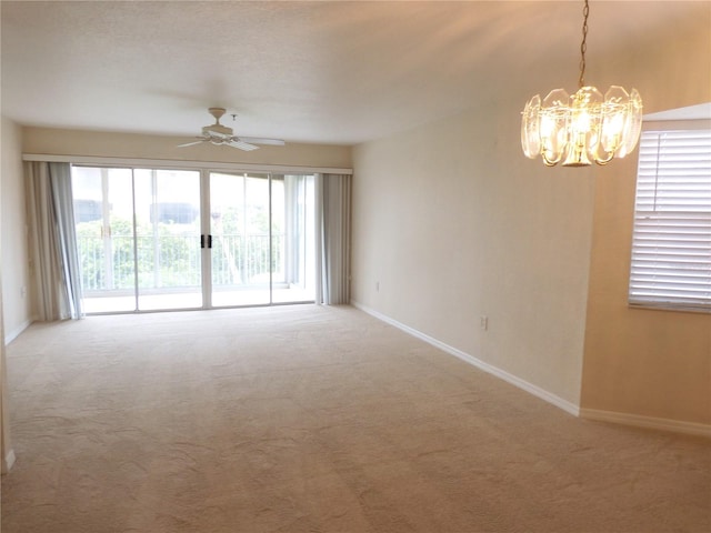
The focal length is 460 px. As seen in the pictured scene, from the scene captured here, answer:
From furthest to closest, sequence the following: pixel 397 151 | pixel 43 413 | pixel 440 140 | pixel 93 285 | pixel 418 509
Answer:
1. pixel 93 285
2. pixel 397 151
3. pixel 440 140
4. pixel 43 413
5. pixel 418 509

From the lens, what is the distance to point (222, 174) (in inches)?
283

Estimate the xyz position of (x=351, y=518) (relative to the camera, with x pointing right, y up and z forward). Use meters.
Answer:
(-0.02, -1.19, 2.20)

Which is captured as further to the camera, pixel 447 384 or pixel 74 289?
pixel 74 289

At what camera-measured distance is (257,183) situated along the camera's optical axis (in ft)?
25.1

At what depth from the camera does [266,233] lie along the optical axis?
7961mm

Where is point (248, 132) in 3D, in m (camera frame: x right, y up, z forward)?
(-1.37, 1.71, 5.91)

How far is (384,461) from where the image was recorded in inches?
106

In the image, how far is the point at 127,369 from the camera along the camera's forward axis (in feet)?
13.8

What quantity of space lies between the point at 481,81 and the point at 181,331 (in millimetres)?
4270

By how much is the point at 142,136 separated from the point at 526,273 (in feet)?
17.1

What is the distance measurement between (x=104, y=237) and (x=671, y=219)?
25.3 feet

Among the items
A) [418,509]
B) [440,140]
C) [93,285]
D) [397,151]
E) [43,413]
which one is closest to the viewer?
[418,509]

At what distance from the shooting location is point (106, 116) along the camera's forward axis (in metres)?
5.00

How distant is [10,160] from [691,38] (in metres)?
6.42

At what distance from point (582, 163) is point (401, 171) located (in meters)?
3.78

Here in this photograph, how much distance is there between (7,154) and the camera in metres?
5.16

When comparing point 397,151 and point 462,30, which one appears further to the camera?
point 397,151

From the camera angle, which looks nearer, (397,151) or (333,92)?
(333,92)

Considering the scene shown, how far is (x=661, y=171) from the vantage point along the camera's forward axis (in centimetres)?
307

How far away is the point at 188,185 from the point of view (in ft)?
25.8

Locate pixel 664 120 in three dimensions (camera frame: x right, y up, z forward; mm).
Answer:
(2008, 948, 3010)

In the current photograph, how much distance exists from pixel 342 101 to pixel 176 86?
1410 mm
